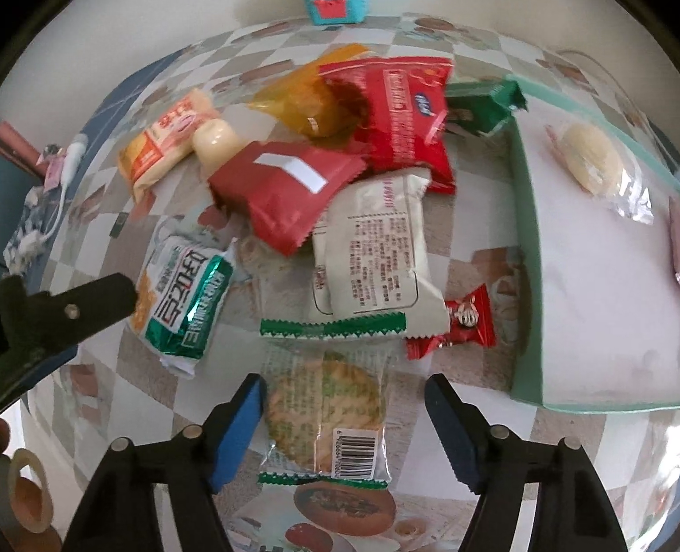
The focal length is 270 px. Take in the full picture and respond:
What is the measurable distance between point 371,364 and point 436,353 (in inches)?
1.28

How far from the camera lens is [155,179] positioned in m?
0.174

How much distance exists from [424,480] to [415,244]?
0.371 feet

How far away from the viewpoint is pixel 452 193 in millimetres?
142

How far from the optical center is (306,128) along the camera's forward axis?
14.8 cm

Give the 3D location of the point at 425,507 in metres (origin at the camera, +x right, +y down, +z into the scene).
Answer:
(0.043, 0.114, 0.094)

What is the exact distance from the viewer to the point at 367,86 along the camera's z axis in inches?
4.53

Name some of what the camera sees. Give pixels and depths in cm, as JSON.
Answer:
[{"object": "green tray", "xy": [526, 241], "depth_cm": 11.8}, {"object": "checked tablecloth", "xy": [467, 241], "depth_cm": 13.4}]

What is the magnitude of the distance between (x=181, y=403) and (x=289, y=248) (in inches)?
4.31

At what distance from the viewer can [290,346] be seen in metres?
0.121

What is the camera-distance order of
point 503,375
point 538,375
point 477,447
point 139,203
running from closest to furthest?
1. point 477,447
2. point 538,375
3. point 503,375
4. point 139,203

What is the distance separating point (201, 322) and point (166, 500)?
13.2cm

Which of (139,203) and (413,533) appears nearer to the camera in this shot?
(413,533)

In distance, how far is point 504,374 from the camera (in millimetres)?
111

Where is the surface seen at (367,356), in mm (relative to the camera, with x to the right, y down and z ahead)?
(12, 35, 115)

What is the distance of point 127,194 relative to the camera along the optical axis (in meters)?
0.192

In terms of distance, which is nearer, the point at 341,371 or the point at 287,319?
the point at 341,371

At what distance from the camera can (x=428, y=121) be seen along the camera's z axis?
0.111 m
